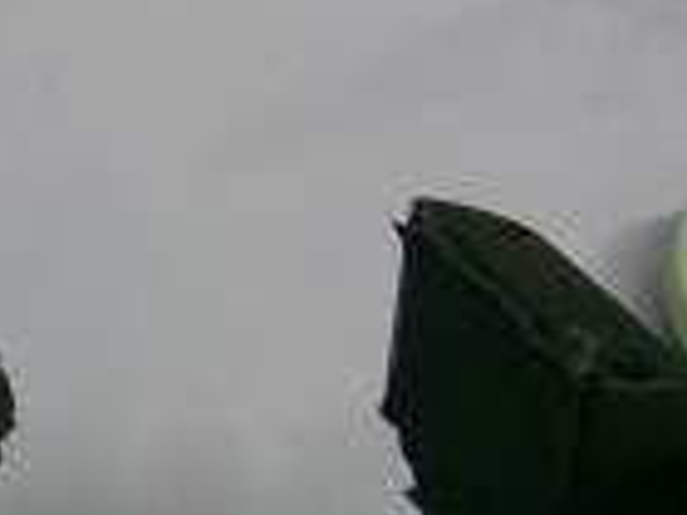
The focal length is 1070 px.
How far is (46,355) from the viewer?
187mm

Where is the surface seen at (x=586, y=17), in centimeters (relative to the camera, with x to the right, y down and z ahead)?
(5.8, -6.1, 28.9)

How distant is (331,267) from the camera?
0.703 ft

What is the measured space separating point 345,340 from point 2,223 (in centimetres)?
7.1

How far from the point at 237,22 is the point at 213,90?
29mm

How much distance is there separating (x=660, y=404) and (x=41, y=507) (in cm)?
11.6

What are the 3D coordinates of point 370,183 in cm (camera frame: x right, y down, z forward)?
(0.4, -1.6, 23.3)

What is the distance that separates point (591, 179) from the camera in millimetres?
246

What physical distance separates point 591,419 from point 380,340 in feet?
0.42

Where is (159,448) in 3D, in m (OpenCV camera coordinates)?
(-0.031, 0.032, 0.179)

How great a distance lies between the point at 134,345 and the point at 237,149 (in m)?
0.06

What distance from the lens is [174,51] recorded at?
0.25m

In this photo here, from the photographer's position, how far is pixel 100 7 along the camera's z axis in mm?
261

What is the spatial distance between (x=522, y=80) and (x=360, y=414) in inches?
4.25

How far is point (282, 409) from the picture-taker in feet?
0.62

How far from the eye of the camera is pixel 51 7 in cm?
25.8

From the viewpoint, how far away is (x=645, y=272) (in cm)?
22.9

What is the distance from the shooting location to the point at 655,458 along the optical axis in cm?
7.9
